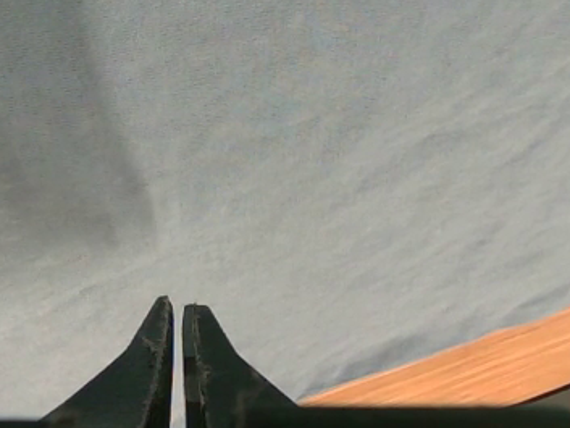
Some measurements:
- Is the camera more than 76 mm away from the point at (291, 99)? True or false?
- true
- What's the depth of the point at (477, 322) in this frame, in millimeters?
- 284 mm from the camera.
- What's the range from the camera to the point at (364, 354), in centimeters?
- Approximately 26.6 cm.
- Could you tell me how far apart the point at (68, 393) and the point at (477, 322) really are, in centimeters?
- Somewhere around 17.4 cm.
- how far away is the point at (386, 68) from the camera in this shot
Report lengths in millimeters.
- 160 mm, roughly.
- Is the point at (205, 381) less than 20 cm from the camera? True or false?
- true
